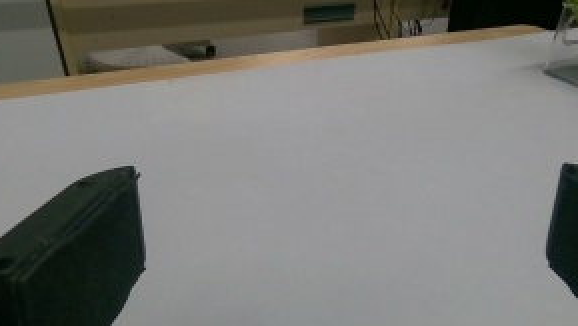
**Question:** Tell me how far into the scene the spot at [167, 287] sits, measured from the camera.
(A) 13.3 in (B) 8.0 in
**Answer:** (B)

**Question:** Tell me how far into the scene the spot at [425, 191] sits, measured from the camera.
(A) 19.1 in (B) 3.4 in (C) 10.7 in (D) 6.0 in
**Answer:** (C)

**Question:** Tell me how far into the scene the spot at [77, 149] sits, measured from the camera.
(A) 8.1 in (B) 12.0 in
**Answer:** (B)

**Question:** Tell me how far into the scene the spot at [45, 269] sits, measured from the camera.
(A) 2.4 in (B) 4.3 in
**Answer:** (A)

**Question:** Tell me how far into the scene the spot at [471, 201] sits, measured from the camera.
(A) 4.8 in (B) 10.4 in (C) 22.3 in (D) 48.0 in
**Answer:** (B)

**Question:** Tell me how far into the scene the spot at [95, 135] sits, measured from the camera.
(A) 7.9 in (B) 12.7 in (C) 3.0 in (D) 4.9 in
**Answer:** (B)

